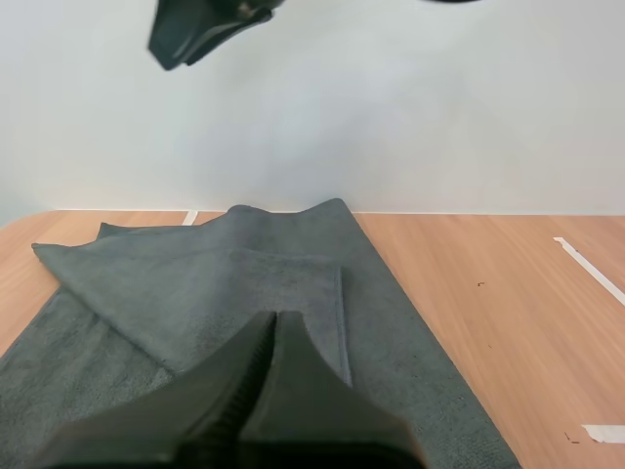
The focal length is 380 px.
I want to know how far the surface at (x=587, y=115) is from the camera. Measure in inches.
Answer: 17.0
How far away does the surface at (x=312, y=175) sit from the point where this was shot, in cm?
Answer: 46.8
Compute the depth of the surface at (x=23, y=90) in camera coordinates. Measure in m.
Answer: 0.406
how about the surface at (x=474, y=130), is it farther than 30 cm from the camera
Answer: Yes
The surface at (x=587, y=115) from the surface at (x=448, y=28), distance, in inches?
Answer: 7.8
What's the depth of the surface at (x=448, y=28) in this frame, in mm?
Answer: 383
